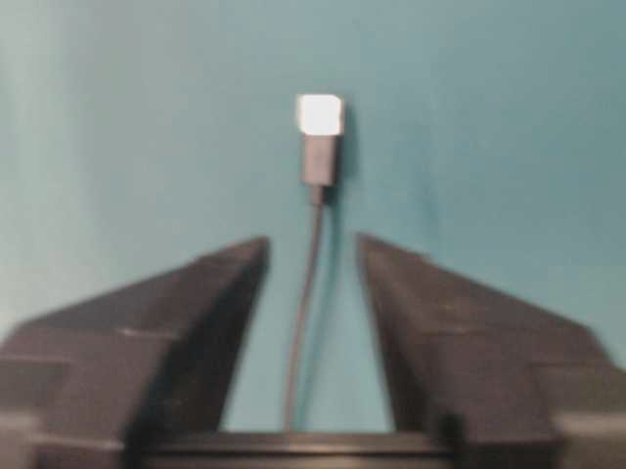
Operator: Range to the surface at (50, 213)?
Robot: It's about 22.1 centimeters away.
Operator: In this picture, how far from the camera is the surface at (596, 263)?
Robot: About 19.7 centimeters.
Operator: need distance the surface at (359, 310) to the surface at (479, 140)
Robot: It's about 6.7 centimeters.
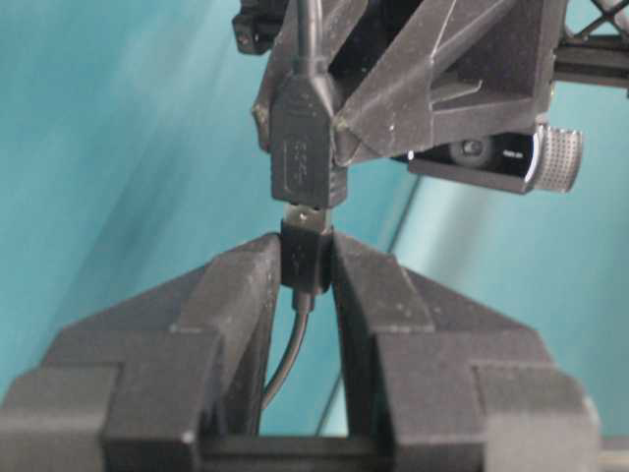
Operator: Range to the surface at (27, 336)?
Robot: It's about 25.8 centimeters away.
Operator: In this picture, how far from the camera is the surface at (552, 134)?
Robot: About 21.7 centimeters.
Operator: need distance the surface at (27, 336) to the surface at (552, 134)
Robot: It's about 21.5 centimeters.
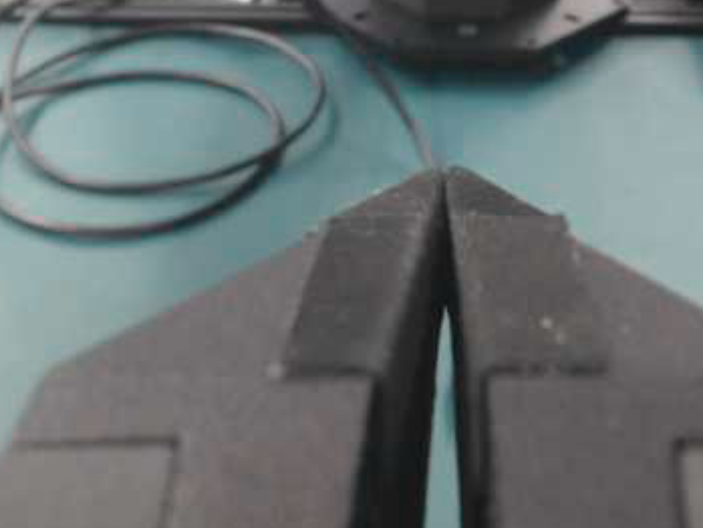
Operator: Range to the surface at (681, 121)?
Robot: It's about 58.3 centimeters away.
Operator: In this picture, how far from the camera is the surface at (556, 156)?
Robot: About 55.6 centimeters.
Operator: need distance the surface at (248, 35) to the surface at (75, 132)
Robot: It's about 10.9 centimeters.
